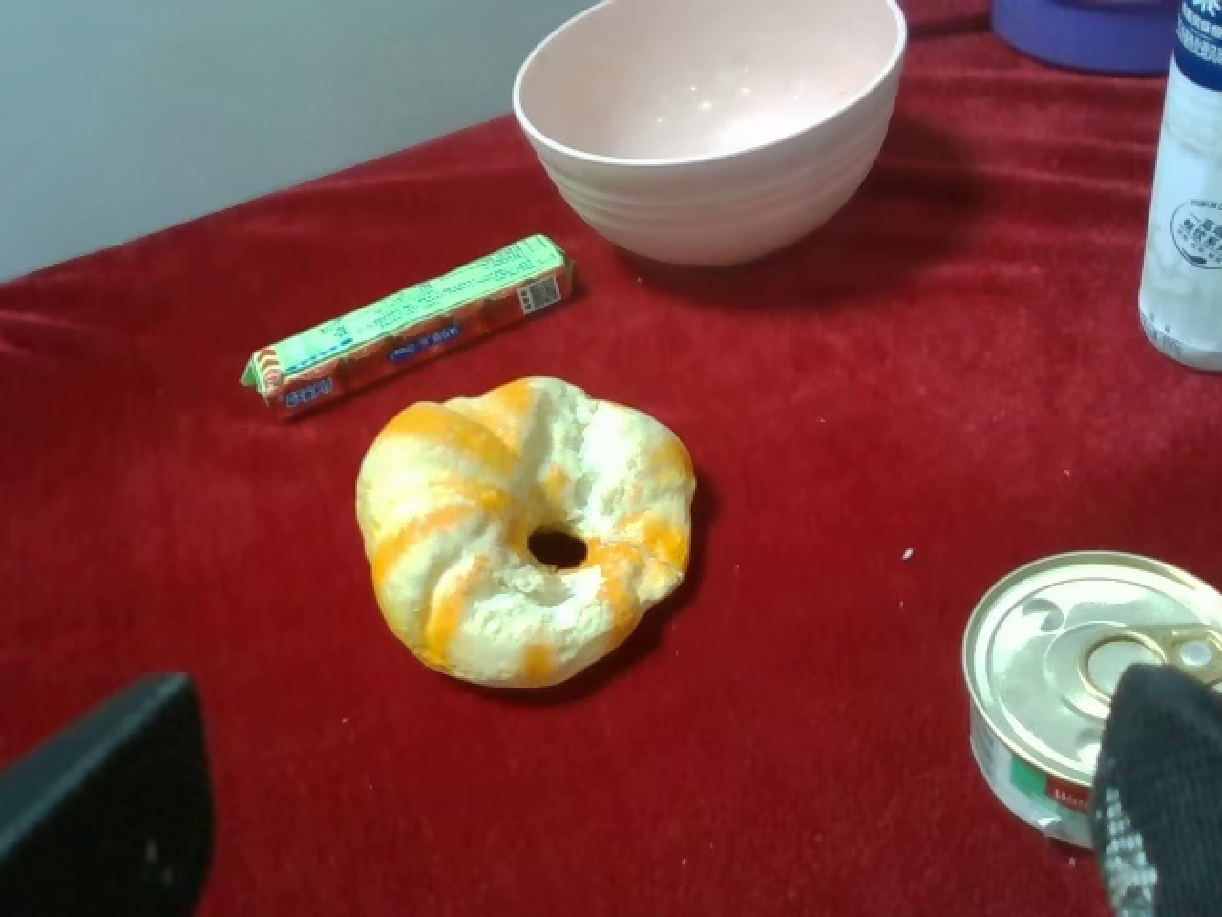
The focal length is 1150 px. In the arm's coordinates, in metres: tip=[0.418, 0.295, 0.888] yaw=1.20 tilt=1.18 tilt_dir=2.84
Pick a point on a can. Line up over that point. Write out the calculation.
Can: pixel (1054, 635)
Spot straight below the gripper: below the picture
Gap right in the picture: about 0.079 m
Gap up in the picture: about 0.100 m
Picture right, in the arm's axes = (cos(yaw), sin(yaw)) = (cos(1.20), sin(1.20)) = (0.362, 0.932)
Picture up, in the arm's axes = (-sin(yaw), cos(yaw)) = (-0.932, 0.362)
Move = gap right * picture right + gap up * picture up = 0.079 * (0.362, 0.932) + 0.100 * (-0.932, 0.362) = (-0.065, 0.110) m
Goal = tip + move = (0.418, 0.295) + (-0.065, 0.110) = (0.353, 0.405) m
Length of the move = sqrt((-0.065)^2 + 0.110^2) = 0.128 m
Lined up before moving (within 0.02 m)? 0.128 >= 0.02, so no
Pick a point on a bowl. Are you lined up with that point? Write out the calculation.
Bowl: pixel (701, 128)
Spot straight below the gripper: below the picture
Gap right in the picture: about 0.010 m
Gap up in the picture: about 0.397 m
Picture right, in the arm's axes = (cos(yaw), sin(yaw)) = (cos(1.20), sin(1.20)) = (0.362, 0.932)
Picture up, in the arm's axes = (-sin(yaw), cos(yaw)) = (-0.932, 0.362)
Move = gap right * picture right + gap up * picture up = 0.010 * (0.362, 0.932) + 0.397 * (-0.932, 0.362) = (-0.366, 0.153) m
Goal = tip + move = (0.418, 0.295) + (-0.366, 0.153) = (0.052, 0.448) m
Length of the move = sqrt((-0.366)^2 + 0.153^2) = 0.397 m
Lined up (within 0.02 m)? 0.397 >= 0.02, so no
